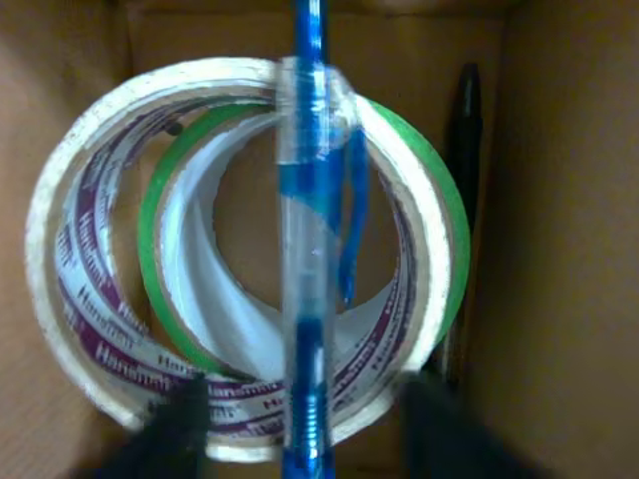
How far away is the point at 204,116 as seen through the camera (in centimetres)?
11.0

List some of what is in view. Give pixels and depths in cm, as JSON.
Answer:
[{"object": "black pen", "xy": [466, 159], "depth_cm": 14.8}, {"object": "white roll", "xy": [68, 306], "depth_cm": 9.9}, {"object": "blue pen", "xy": [313, 240], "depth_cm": 7.9}, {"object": "green-edged roll", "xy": [161, 253], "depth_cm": 12.2}]

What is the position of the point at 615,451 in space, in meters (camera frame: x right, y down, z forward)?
(0.056, 0.040, 0.081)

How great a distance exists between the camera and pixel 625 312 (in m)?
0.080

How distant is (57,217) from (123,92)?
0.031 m

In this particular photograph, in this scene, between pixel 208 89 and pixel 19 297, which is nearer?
pixel 208 89

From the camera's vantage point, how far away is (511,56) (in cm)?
13.7

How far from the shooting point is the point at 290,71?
0.073 meters

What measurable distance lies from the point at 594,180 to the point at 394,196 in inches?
1.71

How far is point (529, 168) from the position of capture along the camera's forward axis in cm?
12.2

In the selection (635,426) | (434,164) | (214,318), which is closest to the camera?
(635,426)

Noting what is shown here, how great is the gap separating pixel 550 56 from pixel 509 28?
0.034m

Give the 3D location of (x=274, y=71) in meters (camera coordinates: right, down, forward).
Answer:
(-0.008, -0.031, 0.078)

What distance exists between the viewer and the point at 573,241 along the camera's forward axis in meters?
0.099

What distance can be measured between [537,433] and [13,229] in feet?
0.482

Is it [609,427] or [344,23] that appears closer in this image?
[609,427]

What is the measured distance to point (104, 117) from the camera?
0.273 feet

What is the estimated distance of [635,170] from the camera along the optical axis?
0.259 ft
